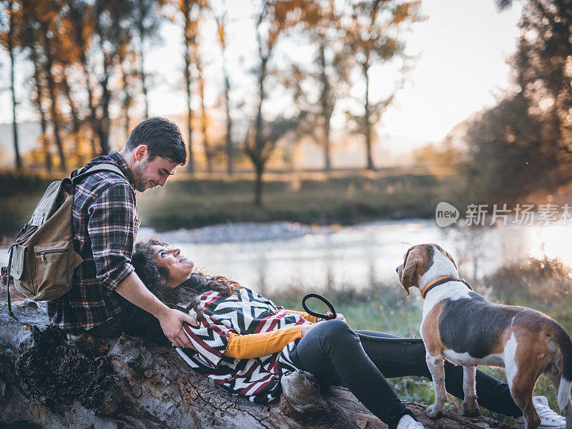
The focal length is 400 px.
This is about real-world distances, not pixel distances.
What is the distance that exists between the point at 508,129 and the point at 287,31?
845 centimetres

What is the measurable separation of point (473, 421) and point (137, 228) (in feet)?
6.35

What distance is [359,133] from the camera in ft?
67.7

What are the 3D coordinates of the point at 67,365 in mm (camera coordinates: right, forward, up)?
(-1178, 2173, -814)

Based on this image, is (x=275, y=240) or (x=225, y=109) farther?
(x=225, y=109)

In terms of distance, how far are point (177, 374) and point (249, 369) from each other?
1.33 feet

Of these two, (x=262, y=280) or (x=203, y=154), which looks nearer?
(x=262, y=280)

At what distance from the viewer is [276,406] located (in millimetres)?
1912

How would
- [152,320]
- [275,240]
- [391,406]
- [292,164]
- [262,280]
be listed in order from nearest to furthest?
[391,406], [152,320], [262,280], [275,240], [292,164]

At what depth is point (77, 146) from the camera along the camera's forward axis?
771 centimetres

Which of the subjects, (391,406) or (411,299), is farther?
(411,299)

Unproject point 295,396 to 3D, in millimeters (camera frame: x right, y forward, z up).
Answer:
(46, 1815, -829)

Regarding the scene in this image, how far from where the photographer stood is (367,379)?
68.9 inches

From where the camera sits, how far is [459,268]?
6042 mm

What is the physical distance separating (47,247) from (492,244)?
6.63m

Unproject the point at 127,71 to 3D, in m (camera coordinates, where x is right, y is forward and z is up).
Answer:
(-3.46, 8.78, 3.13)

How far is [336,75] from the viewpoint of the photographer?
57.1 feet

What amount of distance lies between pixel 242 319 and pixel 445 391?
3.54 feet

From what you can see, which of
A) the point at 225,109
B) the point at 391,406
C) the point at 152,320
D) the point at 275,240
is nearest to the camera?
the point at 391,406

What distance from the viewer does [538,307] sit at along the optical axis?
4475 mm

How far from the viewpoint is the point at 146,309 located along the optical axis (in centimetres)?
195

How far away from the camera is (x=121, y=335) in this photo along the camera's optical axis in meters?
2.23

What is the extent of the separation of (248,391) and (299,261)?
6715mm
